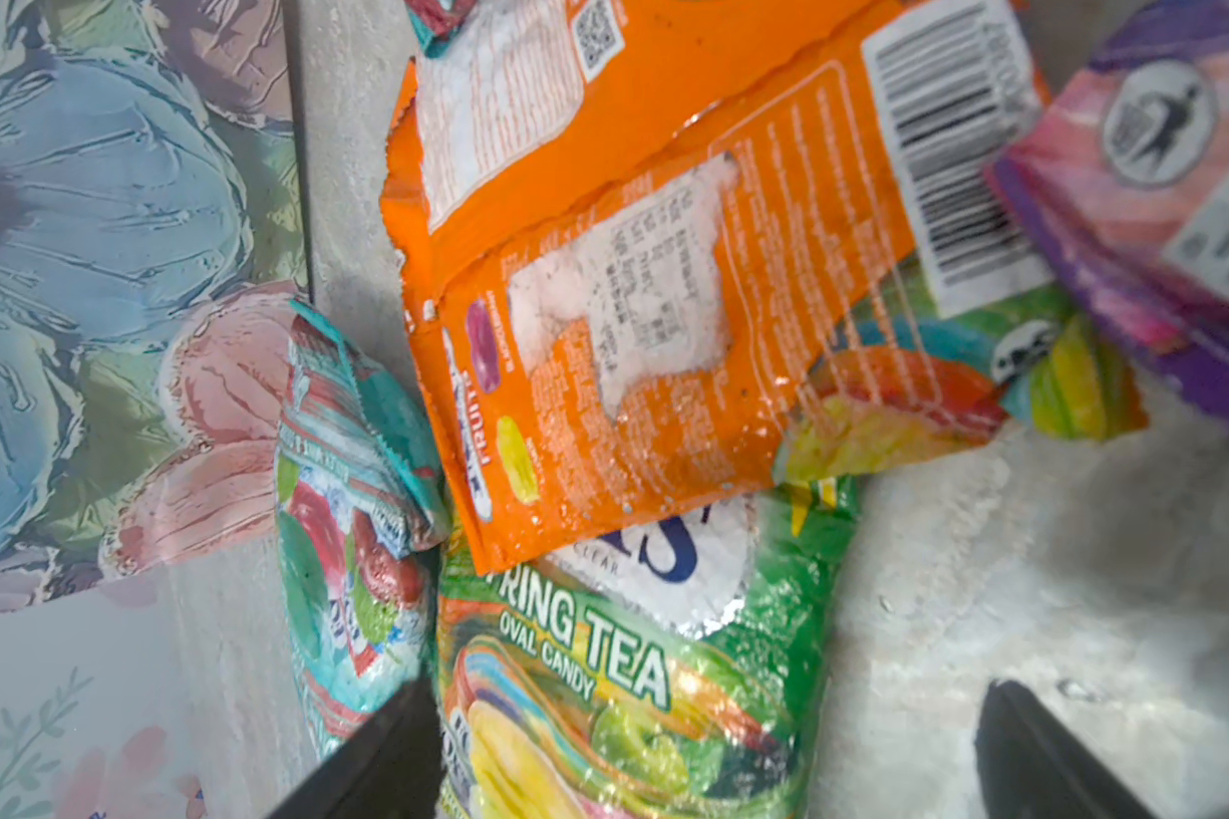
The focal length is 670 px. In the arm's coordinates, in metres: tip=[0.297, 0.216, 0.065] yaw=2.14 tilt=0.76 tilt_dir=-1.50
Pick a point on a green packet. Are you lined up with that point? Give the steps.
Green packet: pixel (626, 658)
Where the gripper would land, going straight down: (834, 611)
Offset right in the image ≈ -0.040 m
Offset up in the image ≈ -0.018 m
Image right, in the arm's axes = (cos(yaw), sin(yaw)) = (cos(2.14), sin(2.14)) = (-0.539, 0.842)
Image up, in the arm's axes = (-sin(yaw), cos(yaw)) = (-0.842, -0.539)
Move = offset right × image right + offset up × image up = -0.040 × (-0.539, 0.842) + (-0.018) × (-0.842, -0.539) = (0.037, -0.024) m
New position = tip + move = (0.297, 0.216) + (0.037, -0.024) = (0.334, 0.192) m
Distance to move = √(0.037² + (-0.024)²) = 0.044 m
Lined up (within 0.02 m)? 0.044 ≥ 0.02, so no
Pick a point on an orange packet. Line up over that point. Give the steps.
Orange packet: pixel (679, 157)
Where the gripper would land, going straight down: (834, 611)
Offset right in the image ≈ -0.018 m
Offset up in the image ≈ 0.074 m
Image right, in the arm's axes = (cos(yaw), sin(yaw)) = (cos(2.14), sin(2.14)) = (-0.539, 0.842)
Image up, in the arm's axes = (-sin(yaw), cos(yaw)) = (-0.842, -0.539)
Move = offset right × image right + offset up × image up = -0.018 × (-0.539, 0.842) + 0.074 × (-0.842, -0.539) = (-0.053, -0.055) m
New position = tip + move = (0.297, 0.216) + (-0.053, -0.055) = (0.244, 0.161) m
Distance to move = √((-0.053)² + (-0.055)²) = 0.076 m
Lined up before the move (within 0.02 m)? 0.076 ≥ 0.02, so no
